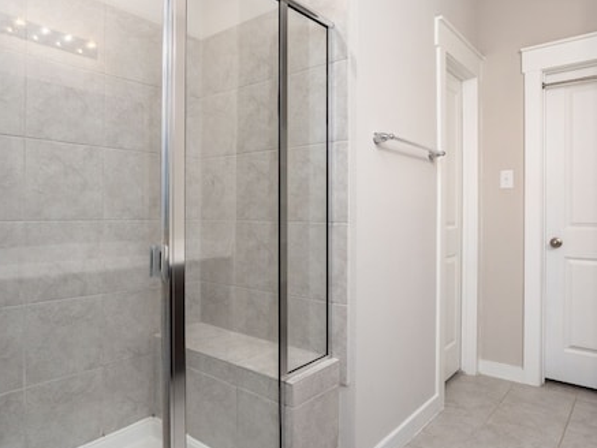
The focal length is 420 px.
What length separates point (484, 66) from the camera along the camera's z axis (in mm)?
2828

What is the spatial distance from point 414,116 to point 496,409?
5.31 ft

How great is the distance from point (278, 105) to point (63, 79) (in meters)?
0.78

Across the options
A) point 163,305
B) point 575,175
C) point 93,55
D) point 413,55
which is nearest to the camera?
point 163,305

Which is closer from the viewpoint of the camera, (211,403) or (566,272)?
(211,403)

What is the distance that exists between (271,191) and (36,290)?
0.93m

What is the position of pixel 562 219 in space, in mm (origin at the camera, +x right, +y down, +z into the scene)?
(1607, -33, 2661)

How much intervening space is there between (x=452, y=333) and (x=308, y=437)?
154 cm

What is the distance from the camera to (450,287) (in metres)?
2.71

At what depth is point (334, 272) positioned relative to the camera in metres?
1.69

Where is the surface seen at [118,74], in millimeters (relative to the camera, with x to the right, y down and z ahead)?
(-659, -547, 1500)

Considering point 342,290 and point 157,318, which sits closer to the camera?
point 157,318

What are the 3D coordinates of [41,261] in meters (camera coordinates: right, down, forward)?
(-0.94, 0.14, 1.50)

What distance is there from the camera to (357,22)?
5.46 feet

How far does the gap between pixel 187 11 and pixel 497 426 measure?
2283mm

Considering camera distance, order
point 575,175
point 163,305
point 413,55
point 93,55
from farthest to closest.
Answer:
point 575,175
point 413,55
point 93,55
point 163,305

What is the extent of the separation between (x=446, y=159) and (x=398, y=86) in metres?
0.74

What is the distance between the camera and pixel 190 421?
4.16 ft

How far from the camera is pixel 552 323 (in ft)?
8.91

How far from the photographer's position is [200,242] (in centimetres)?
131

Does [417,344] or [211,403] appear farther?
[417,344]

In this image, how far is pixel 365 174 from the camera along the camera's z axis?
171 cm

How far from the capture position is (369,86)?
5.70 ft
